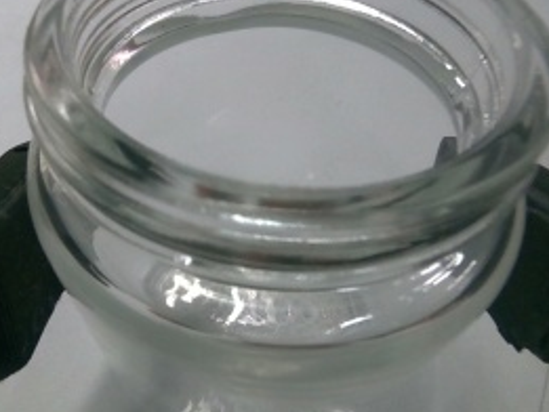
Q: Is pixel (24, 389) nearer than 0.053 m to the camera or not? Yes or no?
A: no
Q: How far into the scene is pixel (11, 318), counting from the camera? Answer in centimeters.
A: about 7.4 cm
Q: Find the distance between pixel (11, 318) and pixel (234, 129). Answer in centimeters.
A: about 12.5 cm
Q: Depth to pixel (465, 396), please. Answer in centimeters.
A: about 13.3 cm
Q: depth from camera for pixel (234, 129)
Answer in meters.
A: about 0.185 m
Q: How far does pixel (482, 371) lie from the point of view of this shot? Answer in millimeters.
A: about 137 mm
